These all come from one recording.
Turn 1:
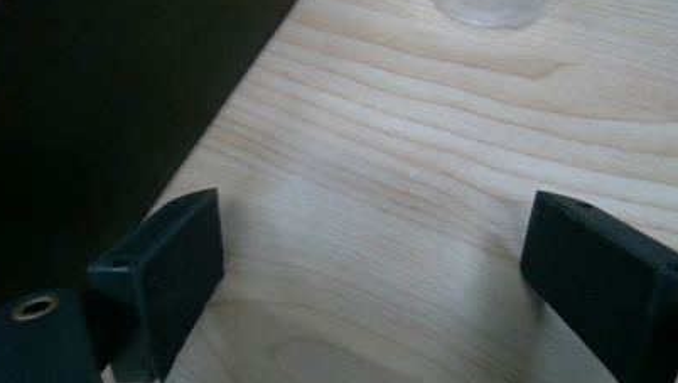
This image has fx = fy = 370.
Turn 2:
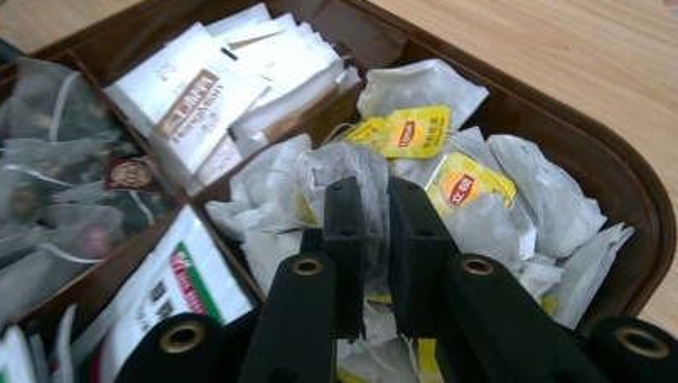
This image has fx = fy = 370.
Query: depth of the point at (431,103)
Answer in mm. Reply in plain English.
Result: It's 164 millimeters away.
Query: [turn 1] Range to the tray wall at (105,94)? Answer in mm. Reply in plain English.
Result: About 79 millimeters from the camera.
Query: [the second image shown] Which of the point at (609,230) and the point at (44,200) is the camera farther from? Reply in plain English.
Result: The point at (44,200), by depth.
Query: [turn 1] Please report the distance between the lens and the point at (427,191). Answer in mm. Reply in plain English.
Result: Depth: 111 millimeters.
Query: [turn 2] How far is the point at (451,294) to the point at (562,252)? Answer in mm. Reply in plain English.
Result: About 91 millimeters apart.
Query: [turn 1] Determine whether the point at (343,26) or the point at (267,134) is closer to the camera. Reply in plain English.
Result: That's the point at (267,134).
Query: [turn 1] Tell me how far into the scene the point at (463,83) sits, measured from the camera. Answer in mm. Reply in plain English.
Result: The point at (463,83) sits about 132 millimeters away.
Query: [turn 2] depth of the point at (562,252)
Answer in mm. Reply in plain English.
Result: 136 millimeters, roughly.
